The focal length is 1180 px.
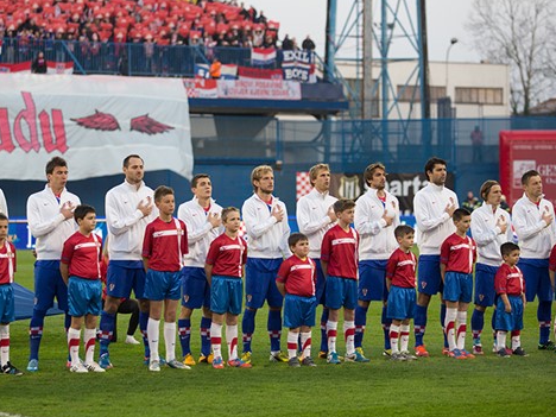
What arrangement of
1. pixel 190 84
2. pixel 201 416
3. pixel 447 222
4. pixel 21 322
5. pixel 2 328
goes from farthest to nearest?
pixel 190 84, pixel 21 322, pixel 447 222, pixel 2 328, pixel 201 416

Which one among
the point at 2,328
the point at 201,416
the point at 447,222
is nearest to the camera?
the point at 201,416

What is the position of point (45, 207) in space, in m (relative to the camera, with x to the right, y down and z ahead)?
(-2.38, -0.01, 12.09)

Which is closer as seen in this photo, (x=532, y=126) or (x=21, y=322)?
(x=21, y=322)

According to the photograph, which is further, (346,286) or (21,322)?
(21,322)

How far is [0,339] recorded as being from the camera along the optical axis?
11696 millimetres

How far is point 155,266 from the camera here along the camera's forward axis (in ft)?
39.7

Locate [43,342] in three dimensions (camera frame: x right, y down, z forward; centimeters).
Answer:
(-296, 170, 1489)

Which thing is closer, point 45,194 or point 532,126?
point 45,194

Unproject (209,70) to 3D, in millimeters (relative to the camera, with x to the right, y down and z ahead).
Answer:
(-2397, -4836, 41542)

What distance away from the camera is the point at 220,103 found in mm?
41826

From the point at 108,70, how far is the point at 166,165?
4.25 metres

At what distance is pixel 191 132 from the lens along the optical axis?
41.8m

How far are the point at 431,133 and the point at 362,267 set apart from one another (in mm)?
29306

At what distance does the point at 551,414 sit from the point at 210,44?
34251 millimetres

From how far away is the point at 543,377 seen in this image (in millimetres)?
11840

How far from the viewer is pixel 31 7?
4065 cm

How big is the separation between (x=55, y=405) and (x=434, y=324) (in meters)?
8.58

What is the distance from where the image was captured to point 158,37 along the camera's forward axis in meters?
42.0

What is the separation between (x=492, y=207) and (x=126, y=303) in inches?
182

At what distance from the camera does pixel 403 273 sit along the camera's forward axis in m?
13.0

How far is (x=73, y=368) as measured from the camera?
1190cm

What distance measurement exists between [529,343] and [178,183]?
85.0 ft
